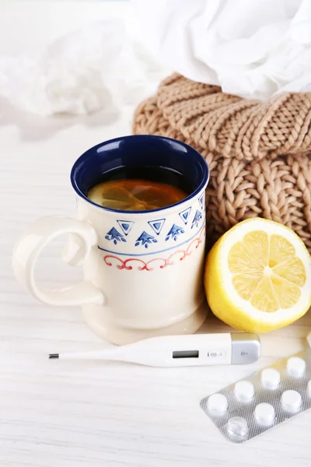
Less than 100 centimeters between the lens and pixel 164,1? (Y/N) Y
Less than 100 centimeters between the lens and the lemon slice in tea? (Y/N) Y
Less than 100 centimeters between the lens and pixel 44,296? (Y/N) Y
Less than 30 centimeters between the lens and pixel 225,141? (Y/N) N
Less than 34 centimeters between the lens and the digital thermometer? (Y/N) N
